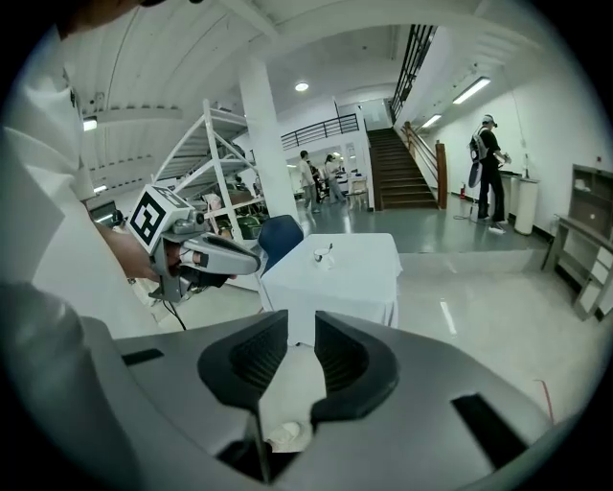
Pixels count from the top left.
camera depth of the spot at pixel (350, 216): 301.1 centimetres
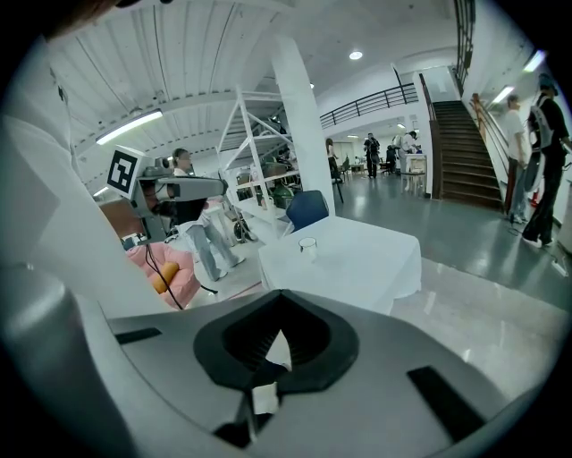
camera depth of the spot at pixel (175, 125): 232.9 centimetres
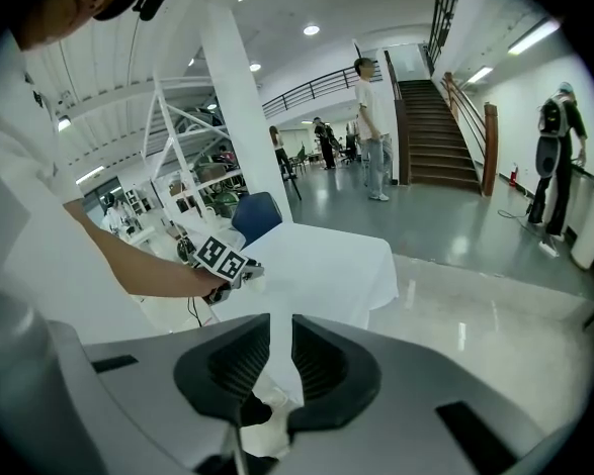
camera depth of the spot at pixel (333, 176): 372.4 centimetres
